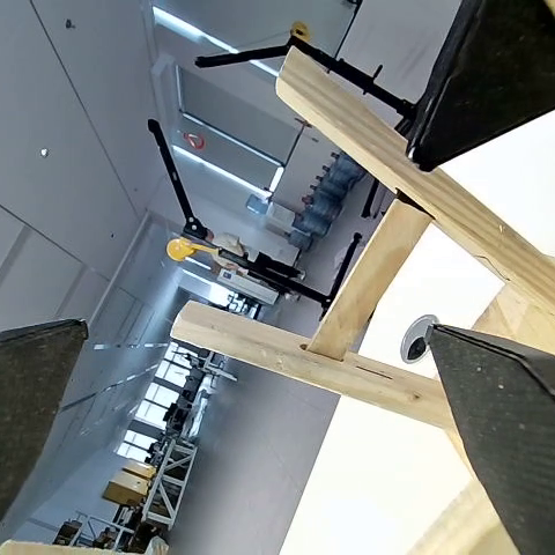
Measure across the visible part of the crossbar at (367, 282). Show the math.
Physical span ~ 2.1 cm
Endpoints: (351, 272), (383, 292)
Span in the image = sqrt((383 - 351)**2 + (292 - 272)**2) = 38 px
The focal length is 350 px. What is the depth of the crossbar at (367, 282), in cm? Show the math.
Depth = focal length * physical span / span in the image = 350 * 2.1 / 38 = 19.3 cm
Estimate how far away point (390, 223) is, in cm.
18.2
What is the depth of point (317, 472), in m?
0.400
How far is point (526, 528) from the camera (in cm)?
6.0
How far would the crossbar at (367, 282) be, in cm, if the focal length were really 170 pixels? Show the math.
Depth = focal length * physical span / span in the image = 170 * 2.1 / 38 = 9.4 cm
